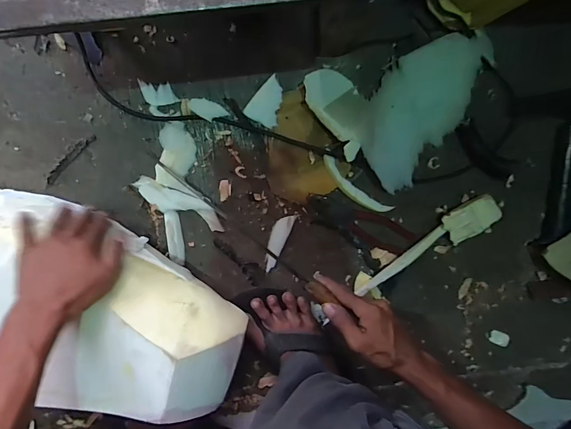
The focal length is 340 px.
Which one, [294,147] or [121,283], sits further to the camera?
[294,147]

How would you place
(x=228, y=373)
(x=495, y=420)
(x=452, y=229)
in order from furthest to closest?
1. (x=452, y=229)
2. (x=228, y=373)
3. (x=495, y=420)

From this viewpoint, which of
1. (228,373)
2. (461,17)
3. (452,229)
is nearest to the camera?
(228,373)

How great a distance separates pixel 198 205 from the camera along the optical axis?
53.0cm

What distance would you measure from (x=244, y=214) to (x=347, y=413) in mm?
356

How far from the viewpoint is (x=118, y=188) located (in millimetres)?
507

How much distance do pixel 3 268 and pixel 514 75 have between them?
86.9cm

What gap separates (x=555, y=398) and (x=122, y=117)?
949 mm

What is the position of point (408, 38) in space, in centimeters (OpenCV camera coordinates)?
(18.4, -26.7, 54.5)

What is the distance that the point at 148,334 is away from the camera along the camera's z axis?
0.401 metres

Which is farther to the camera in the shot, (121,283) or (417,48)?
(417,48)

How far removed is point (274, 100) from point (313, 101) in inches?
2.58

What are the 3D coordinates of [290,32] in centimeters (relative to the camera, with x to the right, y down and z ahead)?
(0.6, -26.8, 51.1)

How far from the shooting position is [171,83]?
1.630 feet

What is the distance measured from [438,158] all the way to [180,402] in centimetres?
52.7

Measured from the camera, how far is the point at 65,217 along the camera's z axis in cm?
43.5

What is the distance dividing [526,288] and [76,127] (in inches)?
31.98

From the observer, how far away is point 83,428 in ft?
1.852

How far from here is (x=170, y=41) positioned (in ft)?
1.600

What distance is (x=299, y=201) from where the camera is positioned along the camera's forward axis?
0.561 metres

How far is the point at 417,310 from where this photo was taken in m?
0.645

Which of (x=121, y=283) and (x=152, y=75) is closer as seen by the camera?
(x=121, y=283)

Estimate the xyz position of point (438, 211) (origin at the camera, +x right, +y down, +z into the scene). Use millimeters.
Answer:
(255, -4, 610)
